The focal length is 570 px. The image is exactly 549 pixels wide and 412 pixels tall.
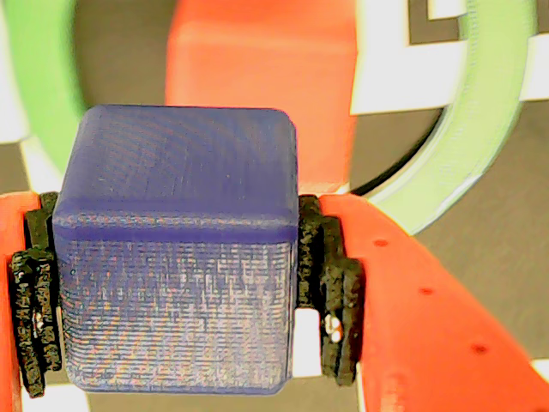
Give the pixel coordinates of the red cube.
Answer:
(262, 77)

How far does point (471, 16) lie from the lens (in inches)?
3.47

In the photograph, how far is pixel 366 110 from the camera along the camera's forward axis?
0.314 feet

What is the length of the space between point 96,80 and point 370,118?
0.156 feet

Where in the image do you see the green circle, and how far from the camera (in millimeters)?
(480, 120), 95 millimeters

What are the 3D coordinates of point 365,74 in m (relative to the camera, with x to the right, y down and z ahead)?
(0.012, -0.021, 0.093)

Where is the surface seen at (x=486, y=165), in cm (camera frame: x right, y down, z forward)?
(3.4, -0.7, 9.9)

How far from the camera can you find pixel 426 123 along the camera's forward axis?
96 mm

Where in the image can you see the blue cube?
(176,258)

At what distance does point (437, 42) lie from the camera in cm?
9.0

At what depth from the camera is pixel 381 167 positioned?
10.0cm

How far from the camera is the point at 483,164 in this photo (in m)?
0.10

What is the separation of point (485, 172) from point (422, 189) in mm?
12

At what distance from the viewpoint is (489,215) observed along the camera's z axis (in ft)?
0.34

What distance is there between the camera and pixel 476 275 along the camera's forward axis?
0.11 meters
